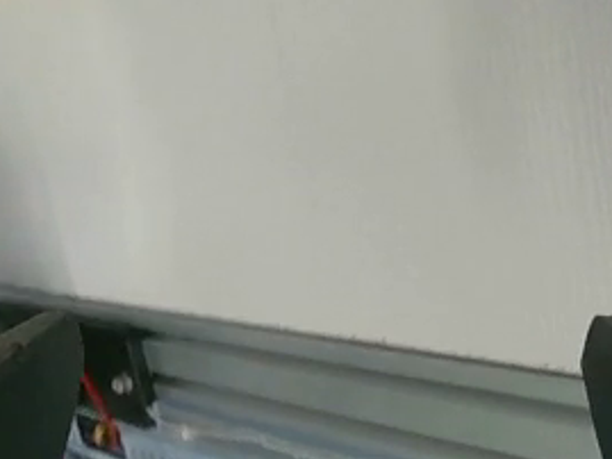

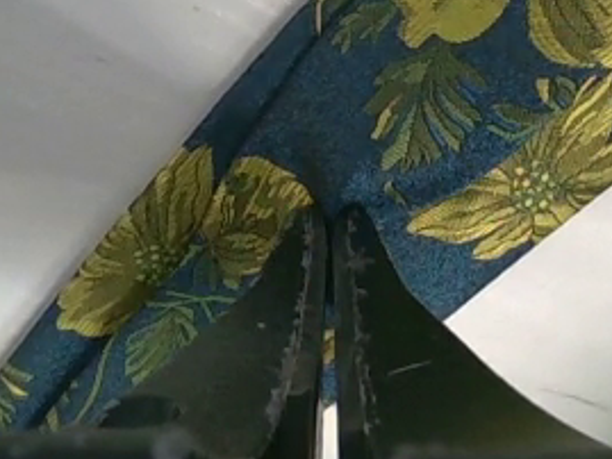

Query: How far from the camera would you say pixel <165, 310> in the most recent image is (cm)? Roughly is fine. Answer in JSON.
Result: {"estimate_cm": 17}
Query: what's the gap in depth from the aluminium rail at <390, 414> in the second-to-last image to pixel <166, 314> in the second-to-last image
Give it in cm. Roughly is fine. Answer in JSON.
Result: {"estimate_cm": 10}
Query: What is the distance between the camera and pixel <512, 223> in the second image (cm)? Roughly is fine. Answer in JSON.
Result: {"estimate_cm": 17}
